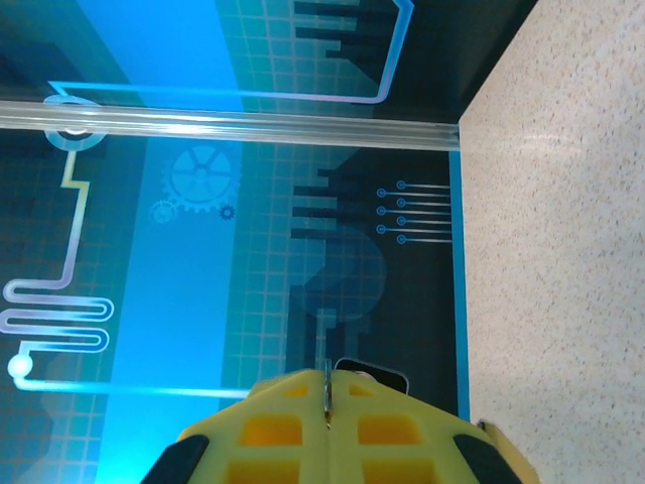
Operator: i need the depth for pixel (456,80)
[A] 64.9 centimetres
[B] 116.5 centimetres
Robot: A
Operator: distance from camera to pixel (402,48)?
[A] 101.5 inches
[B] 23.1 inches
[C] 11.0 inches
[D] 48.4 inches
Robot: B
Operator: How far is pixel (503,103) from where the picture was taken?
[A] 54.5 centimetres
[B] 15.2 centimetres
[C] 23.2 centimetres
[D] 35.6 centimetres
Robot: A
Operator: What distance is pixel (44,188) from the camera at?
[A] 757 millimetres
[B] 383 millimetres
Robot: A
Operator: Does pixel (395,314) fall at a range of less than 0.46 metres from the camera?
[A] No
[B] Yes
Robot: A
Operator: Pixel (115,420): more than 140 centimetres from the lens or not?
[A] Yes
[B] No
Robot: B
